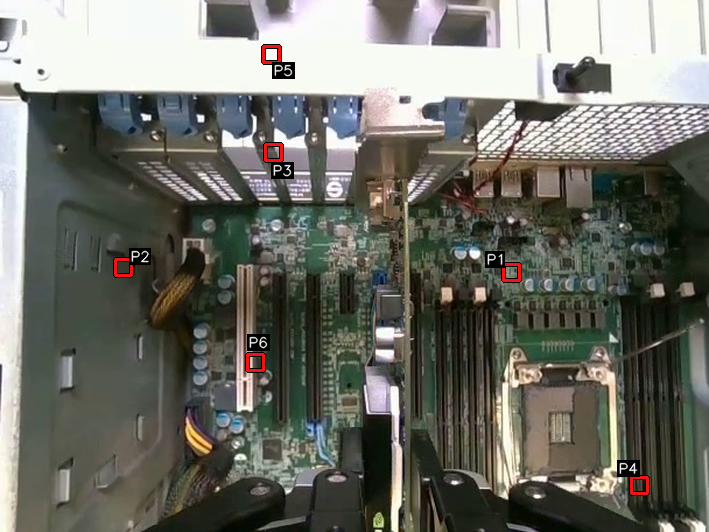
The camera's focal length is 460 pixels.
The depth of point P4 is 0.29 m.
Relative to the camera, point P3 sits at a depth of 0.18 m.
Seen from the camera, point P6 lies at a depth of 0.28 m.
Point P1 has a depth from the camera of 0.30 m.
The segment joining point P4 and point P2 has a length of 0.33 m.
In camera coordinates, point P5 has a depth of 0.14 m.
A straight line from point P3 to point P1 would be 0.18 m long.
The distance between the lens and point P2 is 0.20 m.
